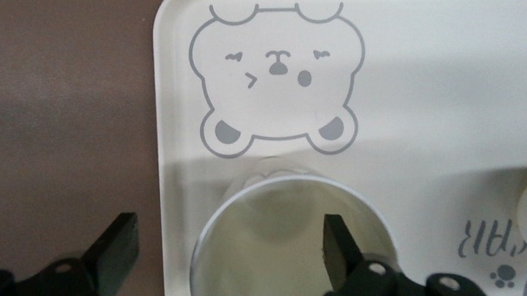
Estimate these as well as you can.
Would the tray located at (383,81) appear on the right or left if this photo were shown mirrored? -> left
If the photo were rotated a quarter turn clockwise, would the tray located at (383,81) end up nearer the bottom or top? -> bottom
